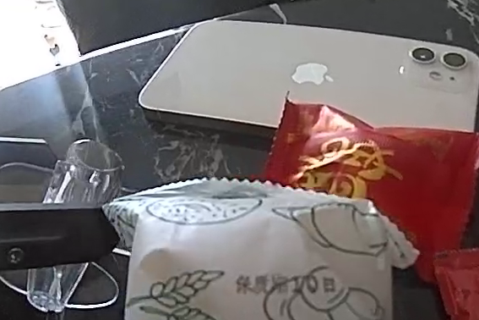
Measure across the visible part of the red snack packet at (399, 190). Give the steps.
True size ≈ 7.2 cm
Endpoints: (271, 150), (473, 213)
Apparent size = sqrt((473 - 271)^2 + (213 - 150)^2) = 212 px
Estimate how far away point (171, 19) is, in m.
1.000
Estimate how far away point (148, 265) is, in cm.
11.3
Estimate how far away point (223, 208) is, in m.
0.122
